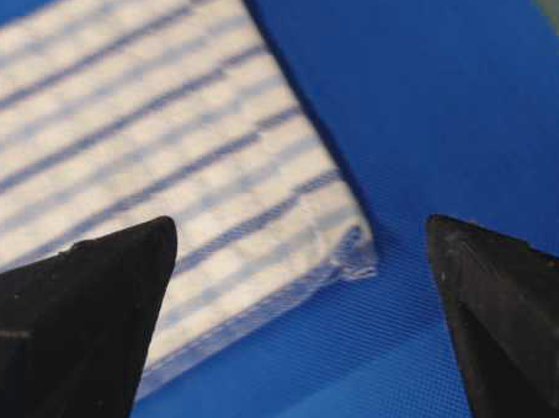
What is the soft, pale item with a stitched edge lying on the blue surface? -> A folded cloth, like a towel
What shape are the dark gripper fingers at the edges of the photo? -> They are wedge-shaped, narrowing toward rounded tips.
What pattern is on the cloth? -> Blue and white stripes
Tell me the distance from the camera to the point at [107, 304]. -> 116 millimetres
